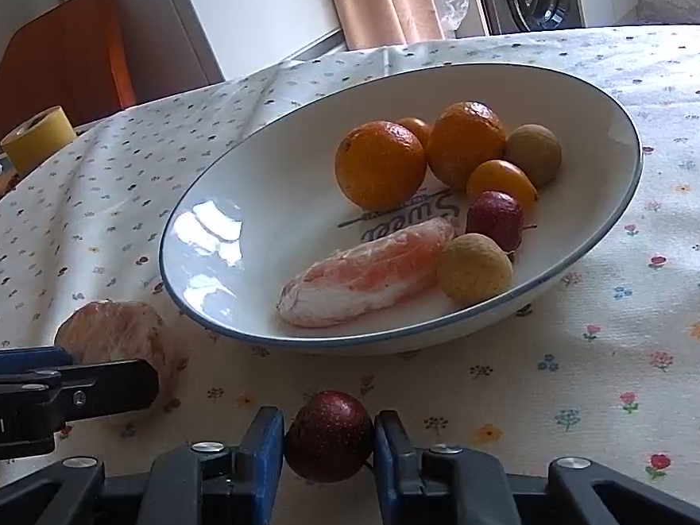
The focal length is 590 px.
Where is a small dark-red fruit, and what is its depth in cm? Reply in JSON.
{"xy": [329, 435], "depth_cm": 12.9}
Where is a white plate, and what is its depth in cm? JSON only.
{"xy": [236, 201], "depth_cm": 29.3}
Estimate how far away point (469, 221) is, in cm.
21.9
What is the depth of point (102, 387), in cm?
17.5
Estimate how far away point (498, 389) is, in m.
0.185
